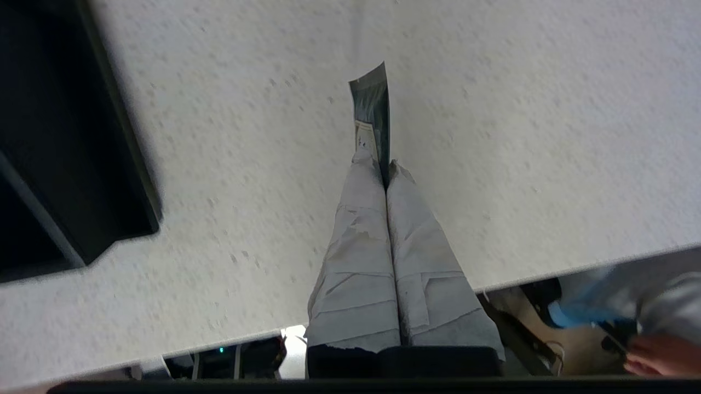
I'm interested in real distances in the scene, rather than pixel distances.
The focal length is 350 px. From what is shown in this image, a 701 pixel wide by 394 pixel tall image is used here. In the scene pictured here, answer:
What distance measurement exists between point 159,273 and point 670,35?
13.99 inches

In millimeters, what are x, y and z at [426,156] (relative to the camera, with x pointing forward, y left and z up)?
(224, -48, 27)

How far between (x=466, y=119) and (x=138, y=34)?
7.46 inches

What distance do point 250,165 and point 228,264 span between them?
2.71 inches

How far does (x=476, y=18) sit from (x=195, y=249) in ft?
0.718

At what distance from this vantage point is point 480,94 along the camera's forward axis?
0.215 m

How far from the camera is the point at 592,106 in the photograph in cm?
22.8

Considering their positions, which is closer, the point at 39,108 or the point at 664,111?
the point at 39,108

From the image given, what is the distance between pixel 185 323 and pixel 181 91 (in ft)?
0.504

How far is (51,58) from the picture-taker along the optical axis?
173 mm

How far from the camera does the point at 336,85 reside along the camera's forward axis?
0.202 meters

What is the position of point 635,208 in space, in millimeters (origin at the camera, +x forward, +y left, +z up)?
(262, -213, -7)

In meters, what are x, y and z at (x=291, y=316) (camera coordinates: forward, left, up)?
(0.251, 0.043, -0.084)

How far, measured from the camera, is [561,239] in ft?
0.861

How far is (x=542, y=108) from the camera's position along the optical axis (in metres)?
0.224

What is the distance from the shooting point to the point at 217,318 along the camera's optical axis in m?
0.243

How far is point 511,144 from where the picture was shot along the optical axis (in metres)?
0.229

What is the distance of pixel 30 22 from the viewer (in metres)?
0.166

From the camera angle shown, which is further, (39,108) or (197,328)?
(197,328)

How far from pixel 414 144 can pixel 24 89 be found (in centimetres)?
19.6
